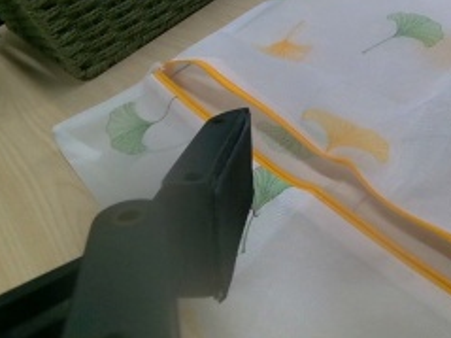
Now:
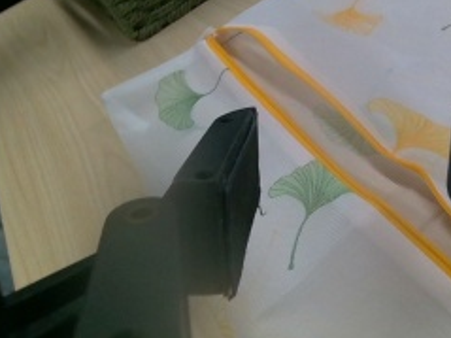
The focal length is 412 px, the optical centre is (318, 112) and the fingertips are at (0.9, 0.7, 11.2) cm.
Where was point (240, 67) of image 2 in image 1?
[187, 95]
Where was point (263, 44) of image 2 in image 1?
[209, 73]
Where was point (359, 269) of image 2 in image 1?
[302, 246]
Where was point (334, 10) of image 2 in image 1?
[271, 42]
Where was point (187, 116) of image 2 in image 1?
[139, 142]
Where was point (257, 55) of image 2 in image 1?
[203, 84]
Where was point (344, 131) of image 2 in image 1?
[284, 140]
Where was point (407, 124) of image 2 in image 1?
[336, 128]
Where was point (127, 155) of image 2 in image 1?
[81, 182]
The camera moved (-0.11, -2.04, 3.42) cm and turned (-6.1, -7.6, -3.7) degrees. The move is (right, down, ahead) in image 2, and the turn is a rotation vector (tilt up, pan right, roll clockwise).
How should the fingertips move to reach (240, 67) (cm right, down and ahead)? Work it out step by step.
Match in image 1: (187, 95)
Lens distortion: small
Corrected for the turn = (187, 95) rotated by (6.1, 7.6, 3.7) degrees = (247, 45)
Parallax in y = 45 - 67 = -22 px
Pixels from centre = 45 - 112 = -67 px
Depth = (focal length × move down - pixels from centre × move ahead) / parallax = (412 × (-2.04) - (-67) × 3.42) / (-22) = (-840.48 - (-229.14)) / (-22) = -611.34 / (-22) = 27.8 cm
Right of the camera = (x - centre x) × depth / focal length = (240 - 318) × 27.8 / 412 = -5.3 cm
Down from the camera = (y - centre y) × depth / focal length = (67 - 112) × 27.8 / 412 = -3.0 cm
Offset = (right, down, depth) - fingertips = (-5.3, -3.0, 27.8) - (0.9, 0.7, 11.2) = (-6.2, -3.7, 16.6) cm
Would the fingertips close on that exact spot? no
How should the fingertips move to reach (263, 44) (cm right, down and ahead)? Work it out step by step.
Match in image 1: (209, 73)
Lens distortion: small
Corrected for the turn = (209, 73) rotated by (6.1, 7.6, 3.7) degrees = (269, 24)
Parallax in y = 24 - 44 = -20 px
Pixels from centre = 24 - 112 = -88 px
Depth = (focal length × move down - pixels from centre × move ahead) / parallax = (412 × (-2.04) - (-88) × 3.42) / (-20) = (-840.48 - (-300.96)) / (-20) = -539.52 / (-20) = 27.0 cm
Right of the camera = (x - centre x) × depth / focal length = (263 - 318) × 27.0 / 412 = -3.6 cm
Down from the camera = (y - centre y) × depth / focal length = (44 - 112) × 27.0 / 412 = -4.5 cm
Offset = (right, down, depth) - fingertips = (-3.6, -4.5, 27.0) - (0.9, 0.7, 11.2) = (-4.5, -5.2, 15.8) cm
Would the fingertips close on that exact spot? no
